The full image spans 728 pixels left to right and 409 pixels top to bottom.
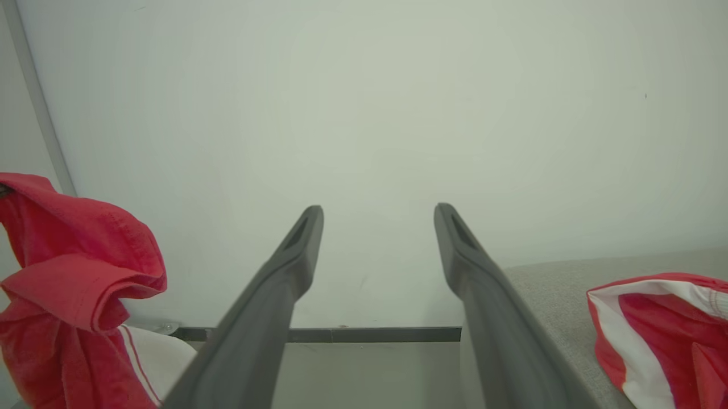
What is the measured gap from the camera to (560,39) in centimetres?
51.8

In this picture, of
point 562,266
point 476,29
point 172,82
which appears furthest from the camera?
point 172,82

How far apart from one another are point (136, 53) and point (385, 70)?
56.6 cm

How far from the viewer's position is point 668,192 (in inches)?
23.39

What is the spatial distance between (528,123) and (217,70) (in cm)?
67.4

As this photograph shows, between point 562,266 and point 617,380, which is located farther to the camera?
point 562,266

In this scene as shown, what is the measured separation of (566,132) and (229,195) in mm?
782

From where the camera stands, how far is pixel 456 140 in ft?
1.990

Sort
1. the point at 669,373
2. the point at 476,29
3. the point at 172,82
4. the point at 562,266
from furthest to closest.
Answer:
the point at 172,82 → the point at 476,29 → the point at 562,266 → the point at 669,373

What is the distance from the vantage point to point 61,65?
0.639 meters

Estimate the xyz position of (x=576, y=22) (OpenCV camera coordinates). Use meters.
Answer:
(0.393, -0.378, 0.505)

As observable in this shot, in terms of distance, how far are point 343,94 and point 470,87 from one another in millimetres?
262

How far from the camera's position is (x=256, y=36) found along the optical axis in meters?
0.576

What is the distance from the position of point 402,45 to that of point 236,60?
1.158 ft

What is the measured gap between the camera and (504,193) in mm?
637

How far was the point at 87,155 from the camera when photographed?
717 mm

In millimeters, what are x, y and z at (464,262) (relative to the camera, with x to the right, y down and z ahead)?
(30, 11, 85)

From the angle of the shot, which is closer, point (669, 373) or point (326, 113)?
point (669, 373)

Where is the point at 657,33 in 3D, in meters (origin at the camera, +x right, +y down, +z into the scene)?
(0.547, -0.359, 0.493)

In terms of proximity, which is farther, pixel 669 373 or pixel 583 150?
pixel 583 150

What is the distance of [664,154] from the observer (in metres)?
0.567

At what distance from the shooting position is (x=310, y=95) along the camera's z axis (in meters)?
0.608

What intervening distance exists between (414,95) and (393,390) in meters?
0.682
